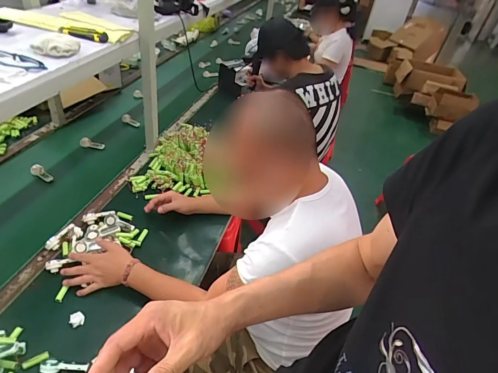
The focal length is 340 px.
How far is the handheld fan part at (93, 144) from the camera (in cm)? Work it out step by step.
Endpoints: (80, 139), (104, 149)
Physical span ~ 10.2 cm
Span in pixels = sqrt((104 - 80)**2 + (149 - 139)**2) = 26 px
Depth = focal length * physical span / span in pixels = 340 * 10.2 / 26 = 133.4 cm
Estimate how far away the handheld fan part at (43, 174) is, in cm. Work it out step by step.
Endpoints: (30, 167), (53, 179)
Physical span ~ 9.2 cm
Span in pixels = sqrt((53 - 30)**2 + (179 - 167)**2) = 26 px
Depth = focal length * physical span / span in pixels = 340 * 9.2 / 26 = 120.3 cm
